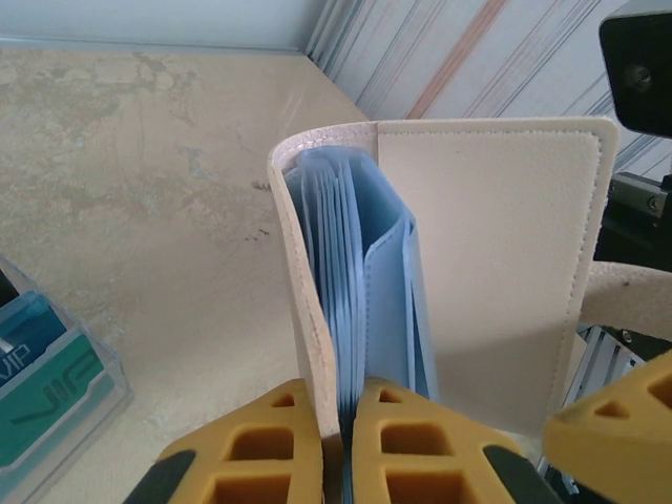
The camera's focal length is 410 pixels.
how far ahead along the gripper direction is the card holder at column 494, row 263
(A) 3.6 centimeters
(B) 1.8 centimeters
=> (A)
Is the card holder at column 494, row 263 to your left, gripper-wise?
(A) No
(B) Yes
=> (A)
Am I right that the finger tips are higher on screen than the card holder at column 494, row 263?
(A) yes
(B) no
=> (B)
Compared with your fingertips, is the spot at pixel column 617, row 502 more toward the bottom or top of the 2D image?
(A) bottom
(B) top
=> (A)
